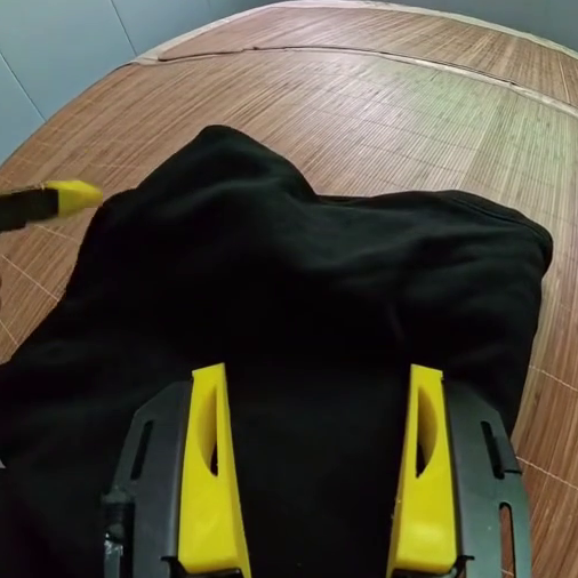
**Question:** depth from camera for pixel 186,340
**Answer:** roughly 19.9 centimetres

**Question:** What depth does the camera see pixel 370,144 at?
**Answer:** roughly 34.0 centimetres

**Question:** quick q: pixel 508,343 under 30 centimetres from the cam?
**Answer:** yes

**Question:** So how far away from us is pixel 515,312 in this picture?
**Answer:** roughly 16.0 centimetres

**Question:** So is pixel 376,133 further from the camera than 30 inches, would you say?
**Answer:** no

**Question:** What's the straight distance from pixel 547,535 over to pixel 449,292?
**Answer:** roughly 16.2 centimetres

